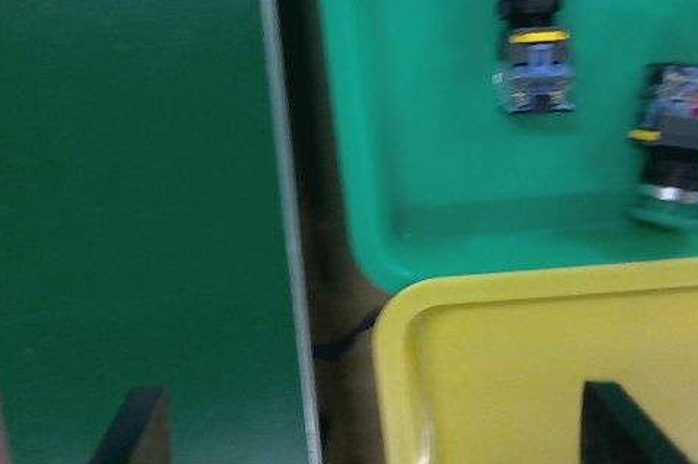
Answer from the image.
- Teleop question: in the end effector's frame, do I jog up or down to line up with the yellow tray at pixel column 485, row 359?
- Down
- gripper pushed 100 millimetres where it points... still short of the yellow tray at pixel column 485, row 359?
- Yes
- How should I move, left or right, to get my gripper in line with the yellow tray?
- Right
